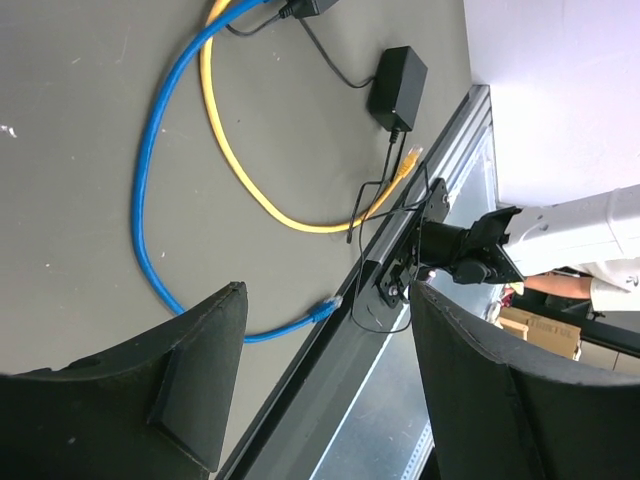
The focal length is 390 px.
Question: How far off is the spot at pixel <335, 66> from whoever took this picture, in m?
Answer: Seen from the camera, the spot at pixel <335, 66> lies at a depth of 0.350m.

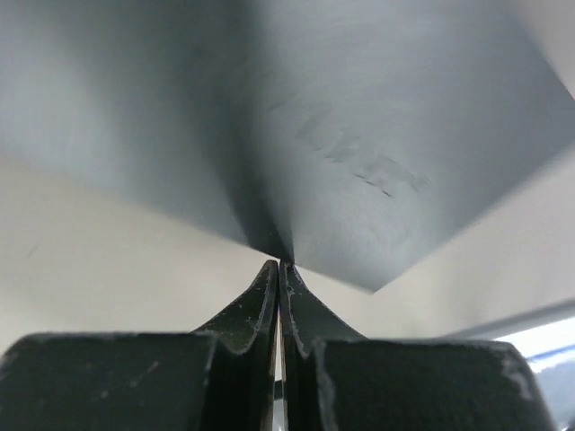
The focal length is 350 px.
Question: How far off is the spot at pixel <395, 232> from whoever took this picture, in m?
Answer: Seen from the camera, the spot at pixel <395, 232> lies at a depth of 0.171m.

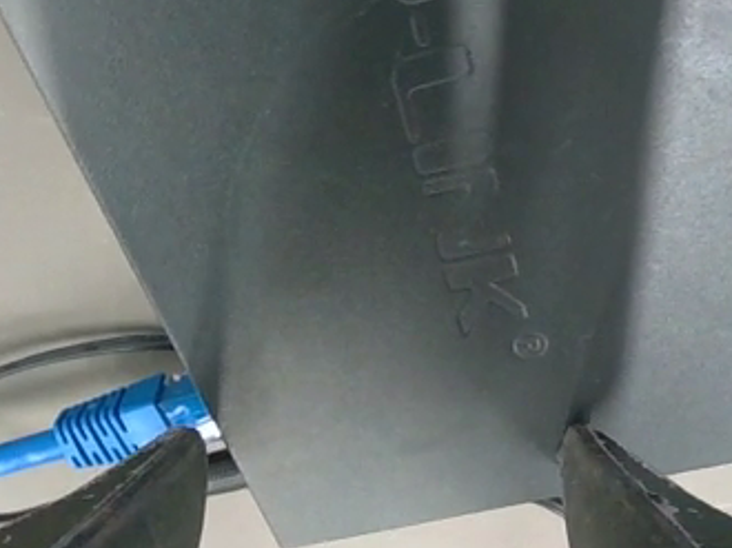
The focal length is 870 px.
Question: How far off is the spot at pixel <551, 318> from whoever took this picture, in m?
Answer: Seen from the camera, the spot at pixel <551, 318> lies at a depth of 0.135m.

